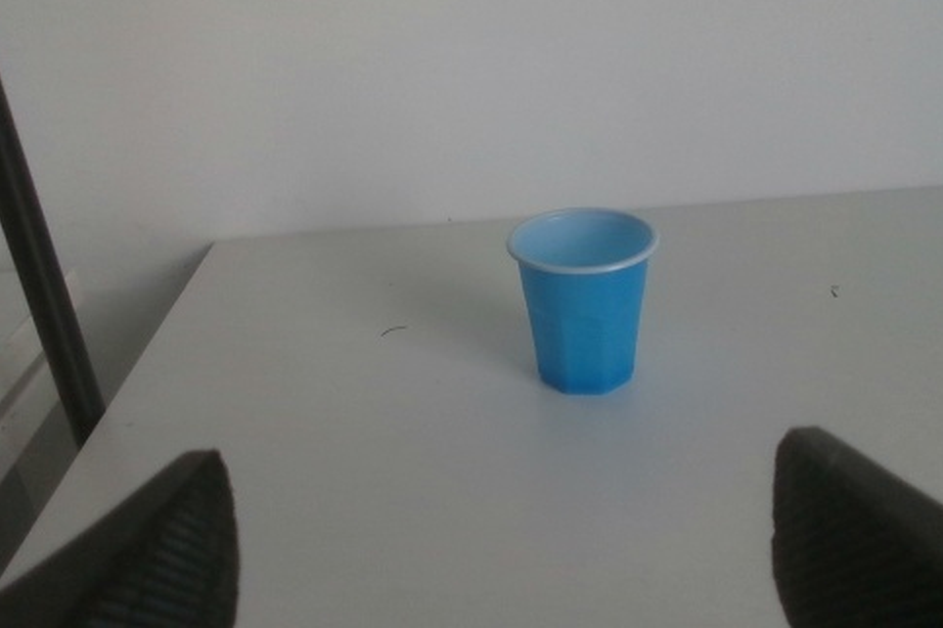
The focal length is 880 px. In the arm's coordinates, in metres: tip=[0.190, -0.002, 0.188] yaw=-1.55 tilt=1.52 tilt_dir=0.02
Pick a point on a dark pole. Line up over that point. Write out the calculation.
Dark pole: pixel (2, 179)
Spot straight below the gripper: below the picture
Error right in the picture ≈ -0.219 m
Error up in the picture ≈ 0.286 m
Picture right, in the arm's axes = (cos(yaw), sin(yaw)) = (cos(-1.55), sin(-1.55)) = (0.021, -1.000)
Picture up, in the arm's axes = (-sin(yaw), cos(yaw)) = (1.000, 0.021)
Move = error right × picture right + error up × picture up = -0.219 × (0.021, -1.000) + 0.286 × (1.000, 0.021) = (0.281, 0.225) m
Goal = tip + move = (0.190, -0.002) + (0.281, 0.225) = (0.471, 0.223) m
Distance to move = √(0.281² + 0.225²) = 0.360 m
Lined up to begin with (within 0.02 m)? 0.360 ≥ 0.02, so no
